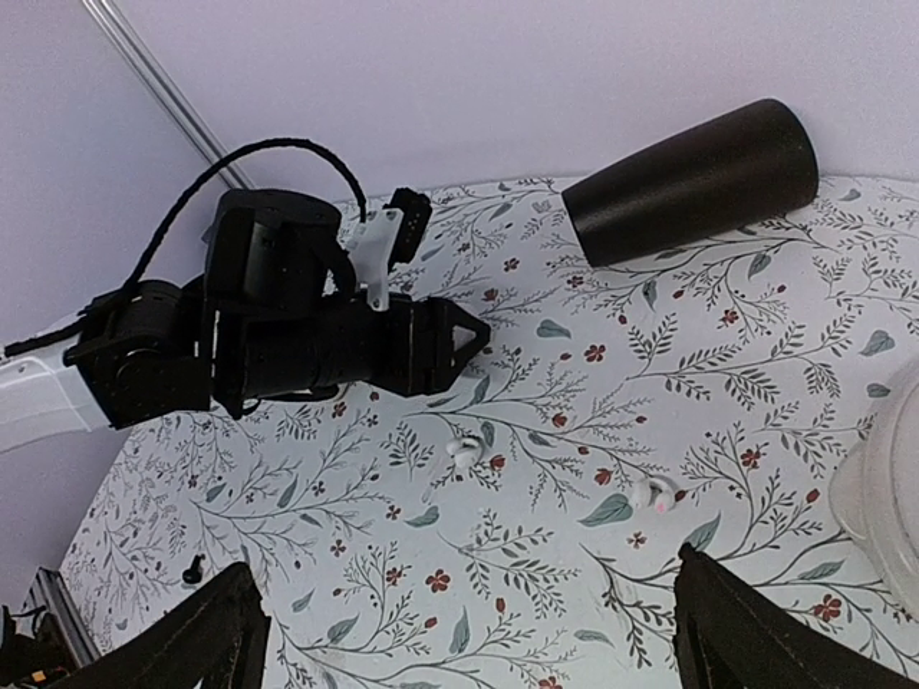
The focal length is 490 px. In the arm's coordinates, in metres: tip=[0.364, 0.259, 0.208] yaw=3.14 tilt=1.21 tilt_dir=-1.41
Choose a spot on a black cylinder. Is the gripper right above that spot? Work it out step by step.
Black cylinder: pixel (741, 168)
Going straight down, the gripper lands at: (613, 652)
Error right in the image ~ 0.182 m
Error up in the image ~ 0.281 m
Image right, in the arm's axes = (cos(yaw), sin(yaw)) = (cos(3.14), sin(3.14)) = (-1.000, 0.002)
Image up, in the arm's axes = (-sin(yaw), cos(yaw)) = (-0.002, -1.000)
Move = error right * image right + error up * image up = 0.182 * (-1.000, 0.002) + 0.281 * (-0.002, -1.000) = (-0.183, -0.281) m
Goal = tip + move = (0.364, 0.259) + (-0.183, -0.281) = (0.181, -0.022) m
Length of the move = sqrt((-0.183)**2 + (-0.281)**2) = 0.335 m
Lined up (within 0.02 m)? 0.335 >= 0.02, so no
